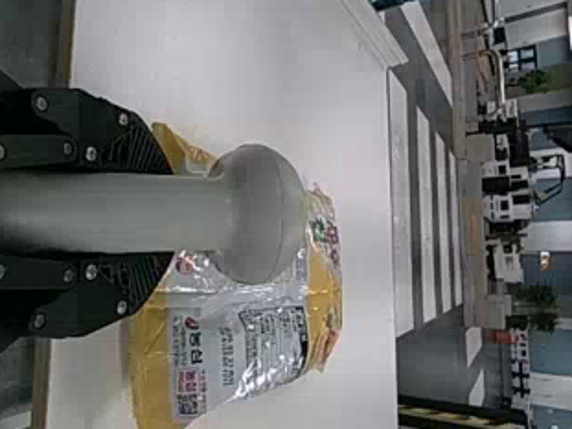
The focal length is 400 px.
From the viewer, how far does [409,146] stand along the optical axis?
3.808 m

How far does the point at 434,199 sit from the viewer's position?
4.667 meters

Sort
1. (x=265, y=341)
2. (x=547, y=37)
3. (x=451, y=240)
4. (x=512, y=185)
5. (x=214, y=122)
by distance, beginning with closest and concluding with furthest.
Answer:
(x=265, y=341) < (x=214, y=122) < (x=451, y=240) < (x=512, y=185) < (x=547, y=37)

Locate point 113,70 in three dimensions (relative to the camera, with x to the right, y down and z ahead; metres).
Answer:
(-0.111, -0.093, 0.258)

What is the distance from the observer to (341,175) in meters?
0.552

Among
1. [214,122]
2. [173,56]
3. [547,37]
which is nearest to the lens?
[173,56]

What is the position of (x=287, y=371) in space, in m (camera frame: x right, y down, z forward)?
(0.001, 0.108, 0.278)

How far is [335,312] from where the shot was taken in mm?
340

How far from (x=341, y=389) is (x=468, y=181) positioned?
22.639 ft

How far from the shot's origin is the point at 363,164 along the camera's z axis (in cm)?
62.2

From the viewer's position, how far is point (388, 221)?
70.4 cm

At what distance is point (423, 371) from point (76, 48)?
4.148m

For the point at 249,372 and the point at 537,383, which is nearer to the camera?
the point at 249,372

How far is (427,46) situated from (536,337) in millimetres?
11237

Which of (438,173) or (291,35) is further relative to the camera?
(438,173)

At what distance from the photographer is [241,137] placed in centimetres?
37.1

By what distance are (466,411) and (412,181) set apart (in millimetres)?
2101

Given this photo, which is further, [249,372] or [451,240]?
[451,240]

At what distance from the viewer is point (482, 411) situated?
2.319m

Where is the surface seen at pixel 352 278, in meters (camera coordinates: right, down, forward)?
(0.093, 0.090, 0.557)

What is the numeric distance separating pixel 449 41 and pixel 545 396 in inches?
440.17

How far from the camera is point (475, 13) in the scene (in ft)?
26.030

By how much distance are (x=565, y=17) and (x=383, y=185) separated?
576.12 inches
